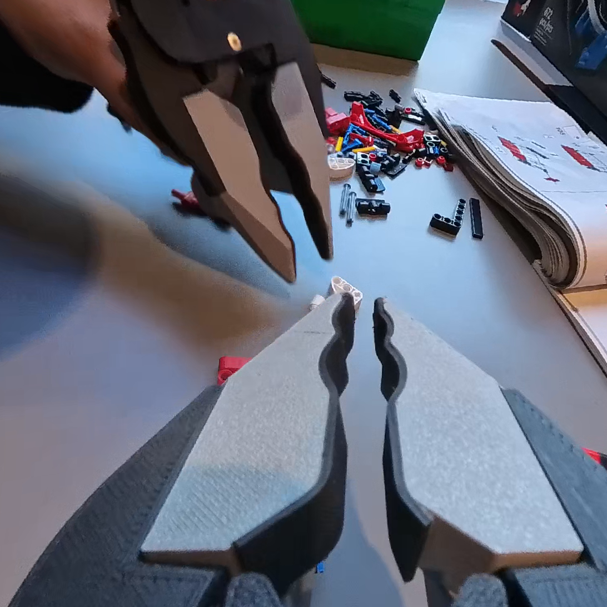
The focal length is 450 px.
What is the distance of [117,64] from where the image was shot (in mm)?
224

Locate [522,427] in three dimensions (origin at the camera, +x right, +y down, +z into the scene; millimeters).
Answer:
(42, 24, 78)

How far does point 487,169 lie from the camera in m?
0.37

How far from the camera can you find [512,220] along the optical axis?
1.194 ft

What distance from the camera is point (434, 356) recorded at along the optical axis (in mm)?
102

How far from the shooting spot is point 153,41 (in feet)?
0.65

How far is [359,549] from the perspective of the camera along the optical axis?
0.610ft

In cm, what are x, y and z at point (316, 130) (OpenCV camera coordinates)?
(1.1, -9.0, 25.0)

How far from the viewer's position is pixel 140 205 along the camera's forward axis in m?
0.31

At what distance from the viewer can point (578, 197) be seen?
0.32 m

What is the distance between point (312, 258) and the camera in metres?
0.30

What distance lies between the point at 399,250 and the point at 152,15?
192 millimetres

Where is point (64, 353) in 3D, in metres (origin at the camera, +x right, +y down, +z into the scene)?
(-0.112, 0.027, 0.235)
